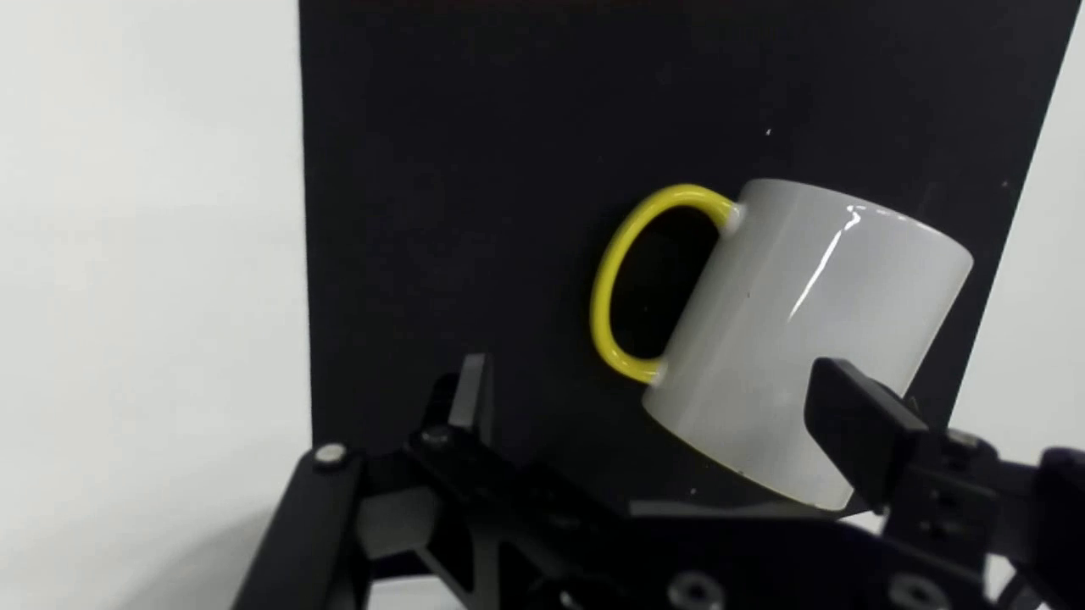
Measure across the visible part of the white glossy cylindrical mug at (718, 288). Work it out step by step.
Real size ≈ 11.1 cm
Edges: (615, 234), (905, 388)
Size in the image = √((905 − 615)² + (388 − 234)²) = 328 px
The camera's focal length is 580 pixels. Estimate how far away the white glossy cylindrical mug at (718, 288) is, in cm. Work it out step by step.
Distance = focal length × real size / size in the image = 580 × 11.1 / 328 = 19.6 cm
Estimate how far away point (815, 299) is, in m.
0.19
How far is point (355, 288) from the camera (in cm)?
19.6
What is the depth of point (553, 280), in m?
0.22
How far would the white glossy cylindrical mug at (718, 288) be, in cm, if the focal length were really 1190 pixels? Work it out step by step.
Distance = focal length × real size / size in the image = 1190 × 11.1 / 328 = 40.3 cm
